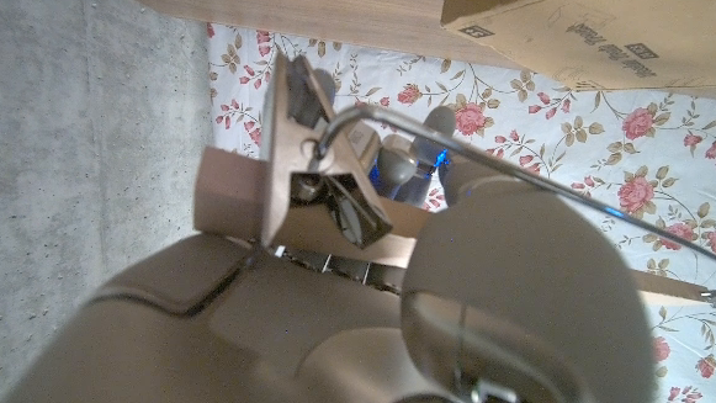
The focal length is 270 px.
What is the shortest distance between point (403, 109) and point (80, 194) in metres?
0.59

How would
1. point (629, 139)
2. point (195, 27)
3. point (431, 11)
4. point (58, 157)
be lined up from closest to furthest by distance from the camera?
point (431, 11) → point (58, 157) → point (629, 139) → point (195, 27)

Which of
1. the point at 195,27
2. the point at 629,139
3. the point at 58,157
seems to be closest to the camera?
the point at 58,157

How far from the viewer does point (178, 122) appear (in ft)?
2.03

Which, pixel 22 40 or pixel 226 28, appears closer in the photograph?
pixel 22 40

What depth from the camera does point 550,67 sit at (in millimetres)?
248

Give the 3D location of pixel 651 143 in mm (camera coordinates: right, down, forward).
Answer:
(515, -93, 513)

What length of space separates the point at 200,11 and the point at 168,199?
378 millimetres

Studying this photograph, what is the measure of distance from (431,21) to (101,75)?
1.765 feet

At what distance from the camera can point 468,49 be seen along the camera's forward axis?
45.6 cm

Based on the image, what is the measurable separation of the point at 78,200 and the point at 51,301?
0.513 ft

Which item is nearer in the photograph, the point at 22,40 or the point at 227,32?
the point at 22,40

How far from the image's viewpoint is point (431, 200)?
1.916ft

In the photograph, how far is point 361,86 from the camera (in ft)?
1.82

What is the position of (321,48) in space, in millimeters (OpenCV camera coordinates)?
(-75, -280, 548)

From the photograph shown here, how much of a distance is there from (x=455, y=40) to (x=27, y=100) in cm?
61.9

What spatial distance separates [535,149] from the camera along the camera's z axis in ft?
1.76

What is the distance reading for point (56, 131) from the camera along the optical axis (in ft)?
1.30

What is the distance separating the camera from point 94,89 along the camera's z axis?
1.441 feet

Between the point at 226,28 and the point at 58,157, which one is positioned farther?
the point at 226,28

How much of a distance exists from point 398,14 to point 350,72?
7.70 inches

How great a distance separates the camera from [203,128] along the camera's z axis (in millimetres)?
689

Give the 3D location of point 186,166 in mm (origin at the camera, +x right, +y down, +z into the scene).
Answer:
(-432, -80, 667)
